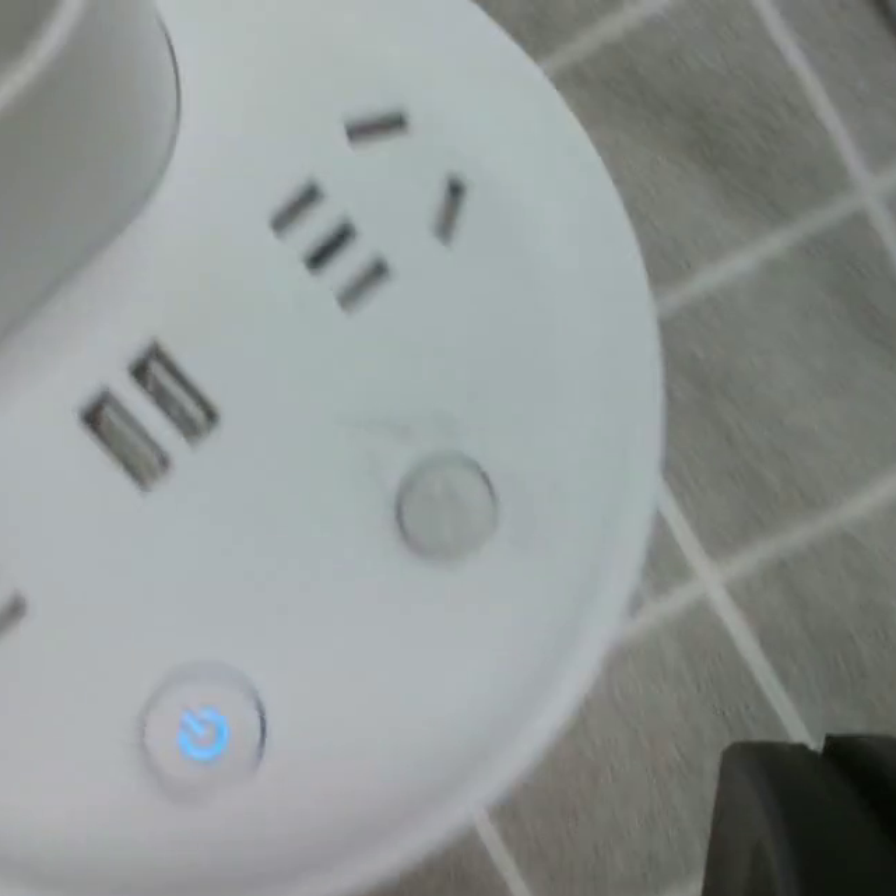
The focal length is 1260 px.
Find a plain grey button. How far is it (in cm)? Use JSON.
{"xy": [445, 503], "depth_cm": 16.2}
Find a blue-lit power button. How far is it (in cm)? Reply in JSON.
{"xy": [203, 733], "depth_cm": 16.2}
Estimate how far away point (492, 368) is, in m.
0.162
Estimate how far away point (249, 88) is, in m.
0.161
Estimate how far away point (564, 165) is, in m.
0.164
